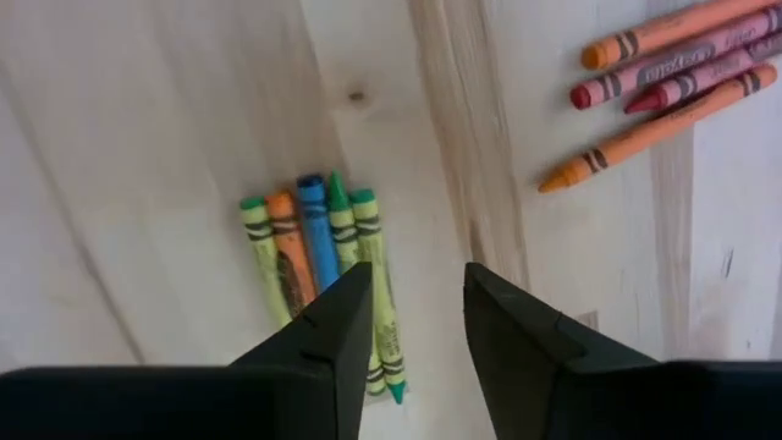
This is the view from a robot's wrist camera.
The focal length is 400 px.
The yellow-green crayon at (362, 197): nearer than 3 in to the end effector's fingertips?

yes

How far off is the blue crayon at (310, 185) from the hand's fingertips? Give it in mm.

I estimate 53 mm.

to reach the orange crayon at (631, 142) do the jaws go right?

yes

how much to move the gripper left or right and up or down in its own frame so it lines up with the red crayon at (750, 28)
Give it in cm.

It's 11.2 cm right and 6.9 cm up.

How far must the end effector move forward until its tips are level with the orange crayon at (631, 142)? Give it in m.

0.047 m or so.

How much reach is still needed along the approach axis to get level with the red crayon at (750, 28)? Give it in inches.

The red crayon at (750, 28) is 2.0 in ahead.

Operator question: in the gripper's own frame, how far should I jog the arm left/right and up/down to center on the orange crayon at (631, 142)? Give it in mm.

Go 77 mm right and 32 mm up.

